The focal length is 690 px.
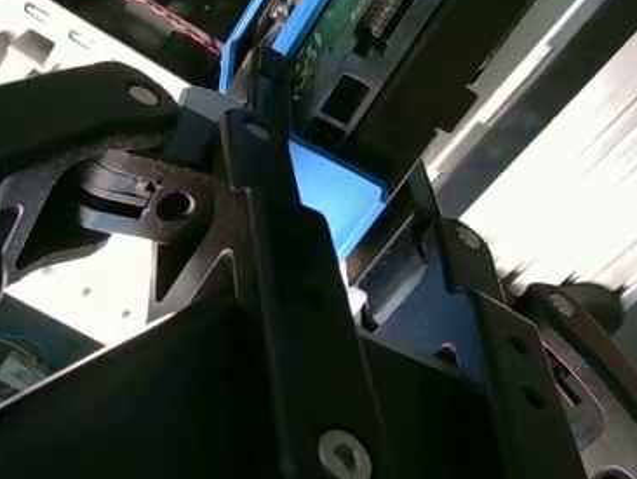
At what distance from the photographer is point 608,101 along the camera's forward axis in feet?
1.606

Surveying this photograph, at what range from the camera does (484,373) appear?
0.310ft

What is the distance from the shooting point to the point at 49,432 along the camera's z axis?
63 mm

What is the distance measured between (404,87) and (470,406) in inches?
2.42

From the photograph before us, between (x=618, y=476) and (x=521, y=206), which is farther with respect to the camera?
(x=521, y=206)

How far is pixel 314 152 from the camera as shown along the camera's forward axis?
0.133 m

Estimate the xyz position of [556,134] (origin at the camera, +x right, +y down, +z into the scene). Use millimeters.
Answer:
(172, -76, 505)

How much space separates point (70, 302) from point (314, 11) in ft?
1.716

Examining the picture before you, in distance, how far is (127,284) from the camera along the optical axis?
0.599 m

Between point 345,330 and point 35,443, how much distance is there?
0.037 meters

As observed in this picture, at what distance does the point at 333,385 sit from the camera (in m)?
0.076

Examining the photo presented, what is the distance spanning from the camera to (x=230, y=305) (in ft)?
0.291

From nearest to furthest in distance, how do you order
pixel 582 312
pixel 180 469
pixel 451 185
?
pixel 180 469 < pixel 582 312 < pixel 451 185

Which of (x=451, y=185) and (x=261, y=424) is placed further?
(x=451, y=185)

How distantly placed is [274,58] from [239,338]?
86 mm

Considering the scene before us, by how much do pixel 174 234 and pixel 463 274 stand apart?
1.95 inches

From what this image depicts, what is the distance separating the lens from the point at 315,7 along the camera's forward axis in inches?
5.94

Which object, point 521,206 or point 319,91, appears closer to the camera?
point 319,91

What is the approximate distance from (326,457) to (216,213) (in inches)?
1.83

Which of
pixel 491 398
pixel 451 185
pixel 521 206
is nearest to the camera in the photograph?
pixel 491 398

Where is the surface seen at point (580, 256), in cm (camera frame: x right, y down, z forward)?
(20.7, 1.3, 56.4)

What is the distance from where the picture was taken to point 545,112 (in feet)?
1.007

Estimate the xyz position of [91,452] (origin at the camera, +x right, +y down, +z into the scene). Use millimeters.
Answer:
(-21, 19, 64)
